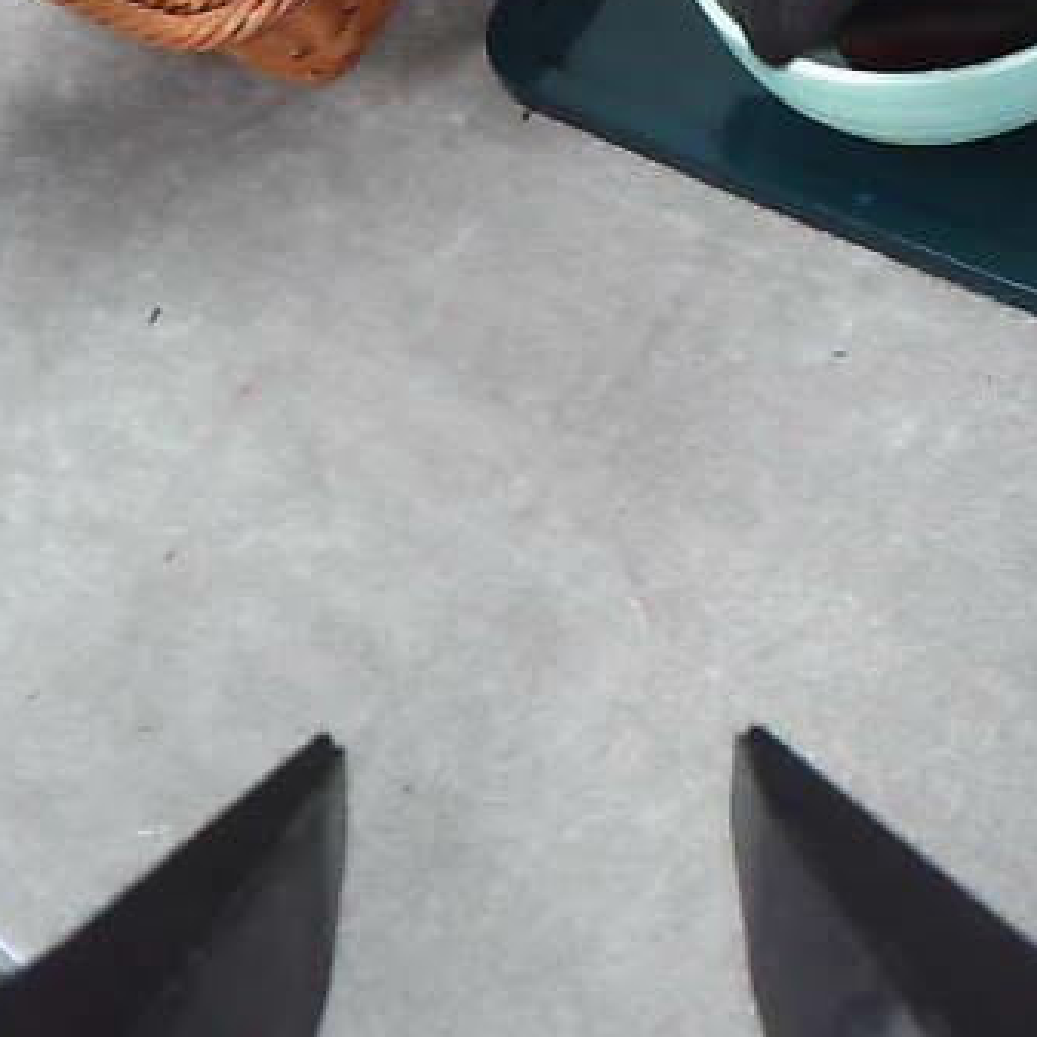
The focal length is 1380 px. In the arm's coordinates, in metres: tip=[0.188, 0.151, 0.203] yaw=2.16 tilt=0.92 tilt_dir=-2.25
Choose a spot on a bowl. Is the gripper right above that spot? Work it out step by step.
Bowl: pixel (983, 100)
Where the gripper would land: (863, 1011)
Offset right in the image ≈ 0.050 m
Offset up in the image ≈ 0.170 m
Image right, in the arm's axes = (cos(yaw), sin(yaw)) = (cos(2.16), sin(2.16)) = (-0.556, 0.831)
Image up, in the arm's axes = (-sin(yaw), cos(yaw)) = (-0.831, -0.556)
Move = offset right * image right + offset up * image up = 0.050 * (-0.556, 0.831) + 0.170 * (-0.831, -0.556) = (-0.169, -0.053) m
Goal = tip + move = (0.188, 0.151) + (-0.169, -0.053) = (0.019, 0.098) m
Distance to move = sqrt((-0.169)^2 + (-0.053)^2) = 0.177 m
Lined up (within 0.02 m)? 0.177 >= 0.02, so no
